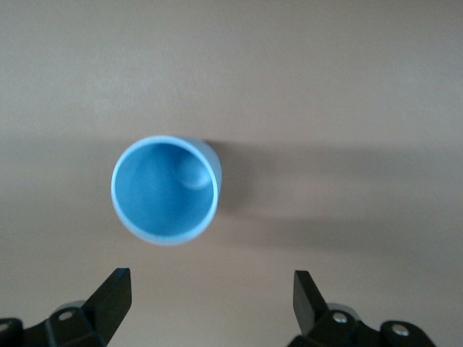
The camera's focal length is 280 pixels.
Report the distance the cup lies ahead of the fingertips along the gripper's heading. Around 11.8 centimeters forward.
In order to align with the cup, should the arm translate left or right? Left for the cup.
